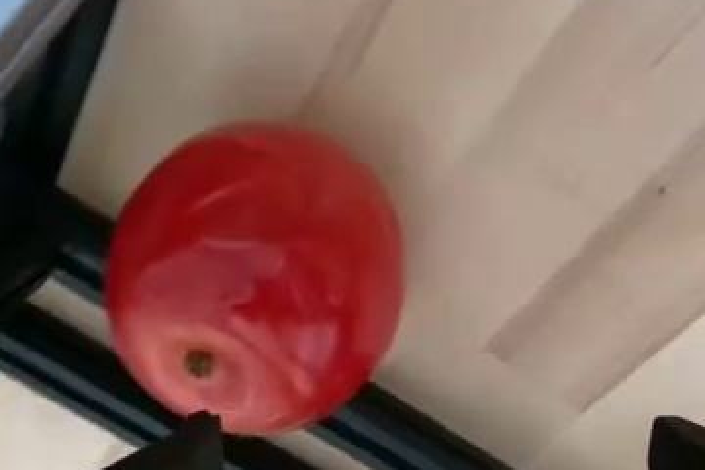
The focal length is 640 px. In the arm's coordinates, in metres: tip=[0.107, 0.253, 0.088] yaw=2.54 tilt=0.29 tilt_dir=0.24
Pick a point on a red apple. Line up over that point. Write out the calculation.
Red apple: pixel (255, 279)
Where the gripper would land: (488, 207)
Gap right in the image ~ -0.051 m
Gap up in the image ~ 0.004 m
Image right, in the arm's axes = (cos(yaw), sin(yaw)) = (cos(2.54), sin(2.54)) = (-0.824, 0.566)
Image up, in the arm's axes = (-sin(yaw), cos(yaw)) = (-0.566, -0.824)
Move = gap right * image right + gap up * image up = -0.051 * (-0.824, 0.566) + 0.004 * (-0.566, -0.824) = (0.040, -0.032) m
Target = tip + move = (0.107, 0.253) + (0.040, -0.032) = (0.147, 0.221) m
Distance to move = sqrt(0.040**2 + (-0.032)**2) = 0.051 m
Lined up before moving (within 0.02 m)? 0.051 >= 0.02, so no
